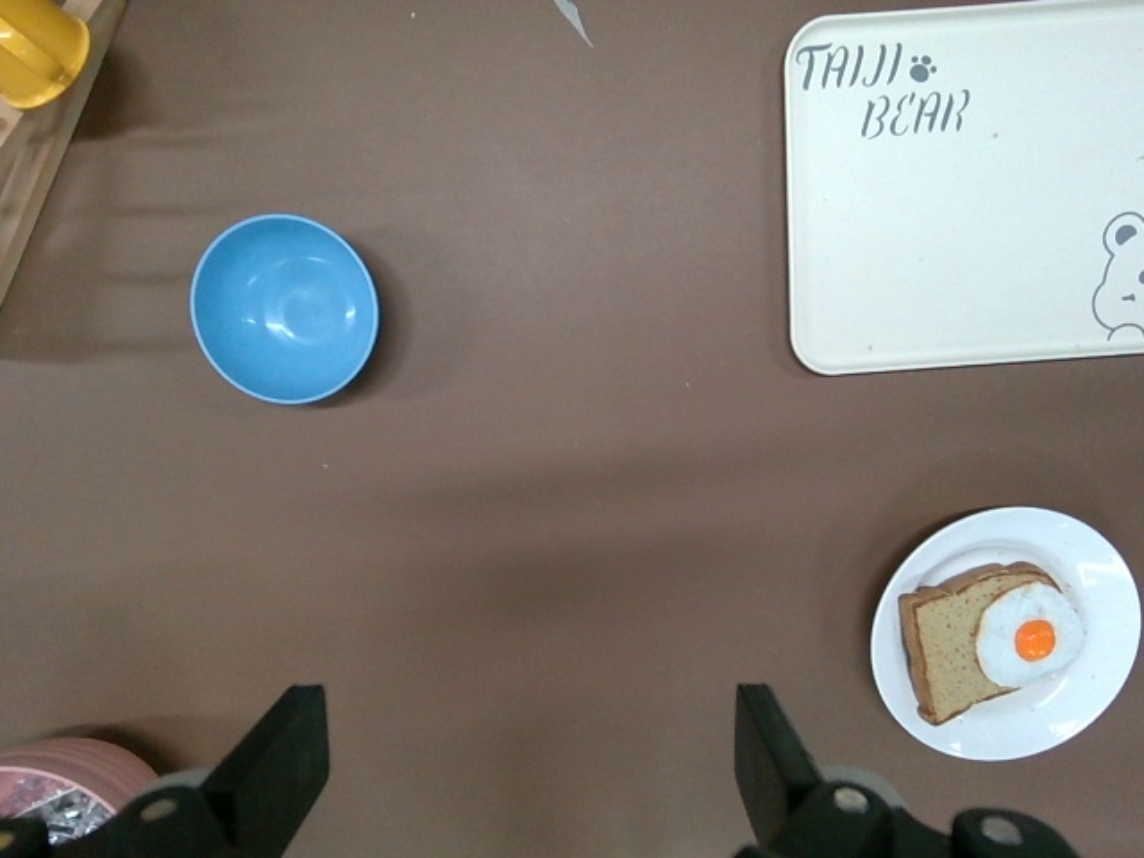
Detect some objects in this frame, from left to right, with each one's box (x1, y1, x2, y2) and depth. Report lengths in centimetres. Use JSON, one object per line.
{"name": "pink bowl", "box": [0, 736, 157, 815], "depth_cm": 53.5}
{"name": "blue bowl", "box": [189, 214, 381, 404], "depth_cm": 53.1}
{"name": "white rectangular tray", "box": [785, 0, 1144, 375], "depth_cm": 52.8}
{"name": "white plate", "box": [871, 508, 1140, 760], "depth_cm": 56.0}
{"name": "bread slice", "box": [899, 561, 1056, 726], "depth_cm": 55.0}
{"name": "fried egg", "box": [976, 583, 1085, 688], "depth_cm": 54.5}

